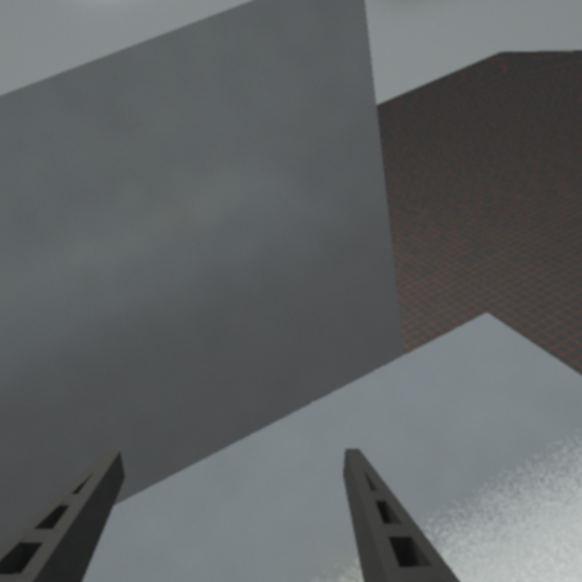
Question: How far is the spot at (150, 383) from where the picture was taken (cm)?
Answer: 68.3 cm

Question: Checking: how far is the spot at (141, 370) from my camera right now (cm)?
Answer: 66.3 cm

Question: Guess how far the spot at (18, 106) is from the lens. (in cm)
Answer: 44.4 cm

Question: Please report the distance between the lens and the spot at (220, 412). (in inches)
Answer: 30.9 in

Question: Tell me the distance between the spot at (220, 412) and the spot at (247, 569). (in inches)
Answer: 17.7 in

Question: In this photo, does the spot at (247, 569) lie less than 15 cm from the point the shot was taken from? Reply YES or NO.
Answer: NO

